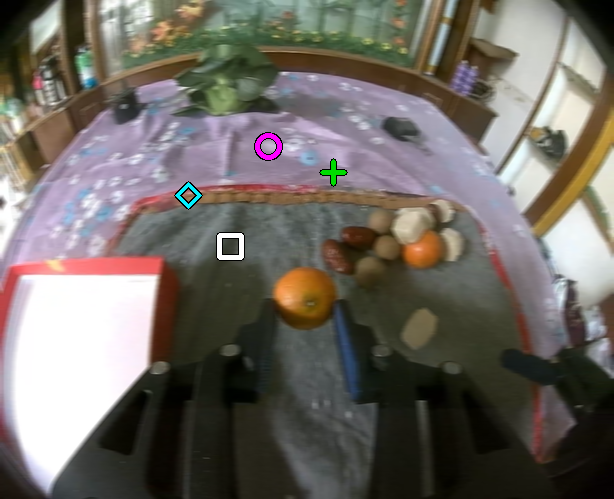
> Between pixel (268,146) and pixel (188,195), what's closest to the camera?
Pixel (188,195).
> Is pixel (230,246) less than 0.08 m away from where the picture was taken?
Nope.
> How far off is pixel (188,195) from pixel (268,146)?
~0.12 m.
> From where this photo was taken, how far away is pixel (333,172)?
~0.24 m.
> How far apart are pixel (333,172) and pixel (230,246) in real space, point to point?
~0.13 m.
